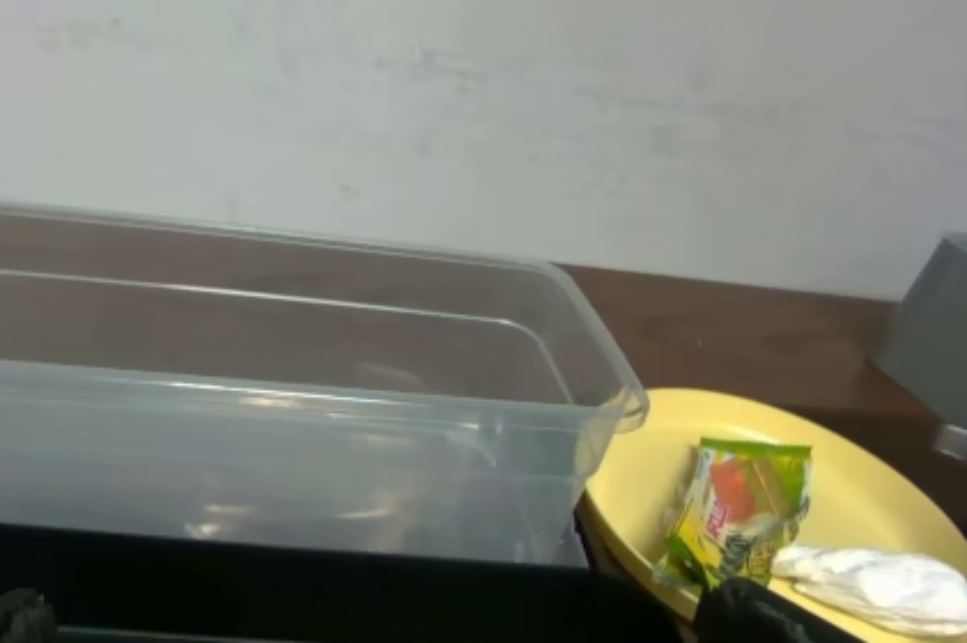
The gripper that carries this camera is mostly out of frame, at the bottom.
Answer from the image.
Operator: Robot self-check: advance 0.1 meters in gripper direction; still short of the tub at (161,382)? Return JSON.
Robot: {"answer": true}
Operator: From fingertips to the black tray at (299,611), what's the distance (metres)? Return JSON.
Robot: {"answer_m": 0.190}
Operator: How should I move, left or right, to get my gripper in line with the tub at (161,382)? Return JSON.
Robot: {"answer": "left"}
